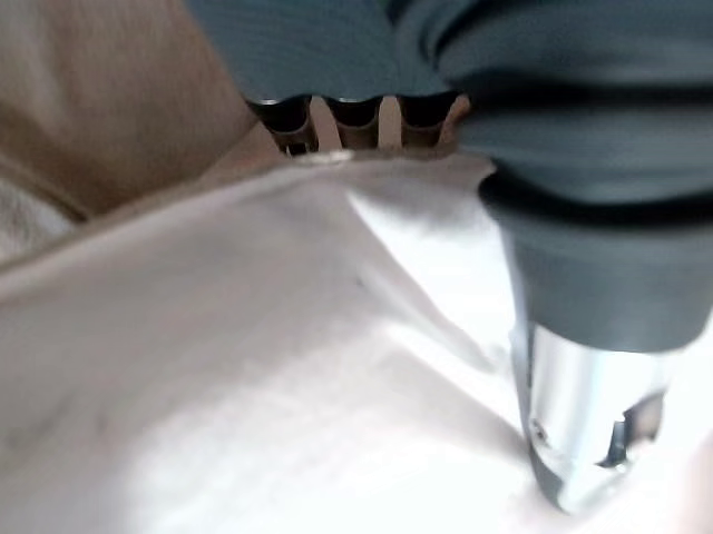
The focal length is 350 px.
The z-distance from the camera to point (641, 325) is 7.3cm.
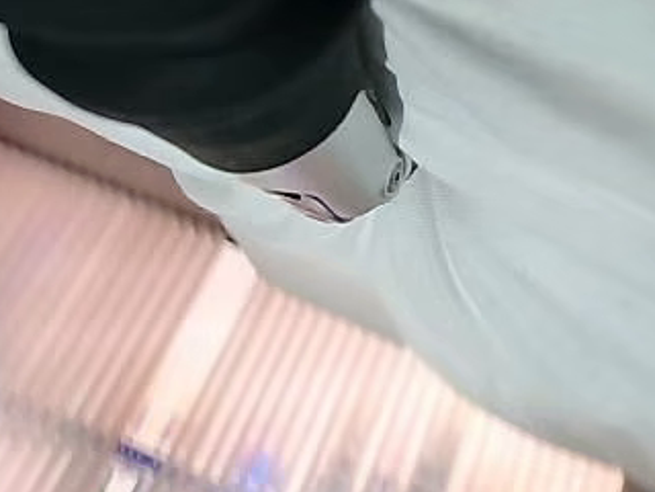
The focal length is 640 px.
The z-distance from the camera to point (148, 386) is 163.4cm.
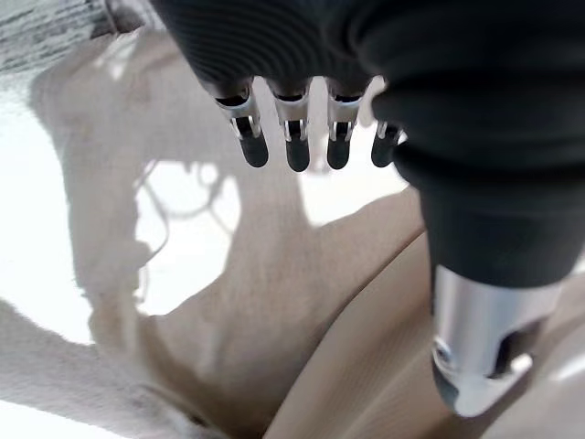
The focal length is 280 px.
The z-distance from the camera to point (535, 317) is 7.0cm.
